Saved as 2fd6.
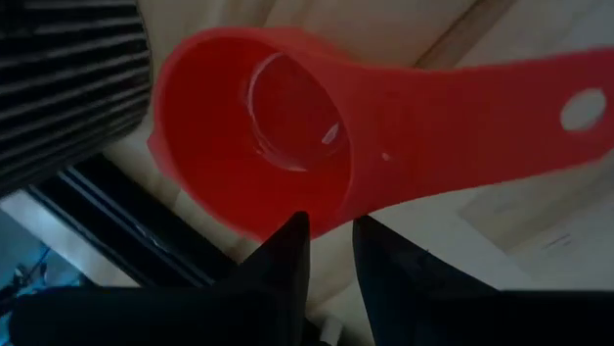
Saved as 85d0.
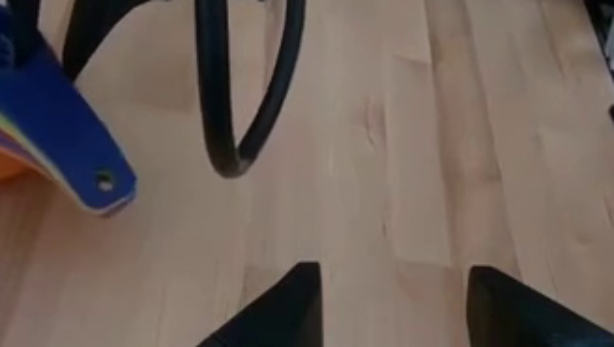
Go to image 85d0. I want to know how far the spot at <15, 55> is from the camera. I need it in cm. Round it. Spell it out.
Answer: Thirty centimetres
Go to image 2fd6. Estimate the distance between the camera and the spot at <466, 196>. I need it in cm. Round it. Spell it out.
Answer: Thirteen centimetres
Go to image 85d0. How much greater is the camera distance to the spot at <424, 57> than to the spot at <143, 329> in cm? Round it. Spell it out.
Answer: Nineteen centimetres
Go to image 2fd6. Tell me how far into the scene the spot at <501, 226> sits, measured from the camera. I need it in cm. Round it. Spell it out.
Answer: Thirteen centimetres
